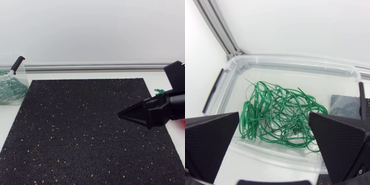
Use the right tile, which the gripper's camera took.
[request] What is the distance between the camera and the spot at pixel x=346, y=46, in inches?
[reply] 11.9 in.
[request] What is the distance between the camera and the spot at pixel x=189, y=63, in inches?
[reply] 9.8 in.
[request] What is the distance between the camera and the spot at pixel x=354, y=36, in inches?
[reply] 10.3 in.
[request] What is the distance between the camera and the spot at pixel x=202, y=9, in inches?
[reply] 8.6 in.
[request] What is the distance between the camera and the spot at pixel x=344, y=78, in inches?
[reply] 8.4 in.
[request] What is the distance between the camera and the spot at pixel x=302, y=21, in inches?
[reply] 10.8 in.
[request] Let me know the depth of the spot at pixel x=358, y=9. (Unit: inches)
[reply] 7.2 in.
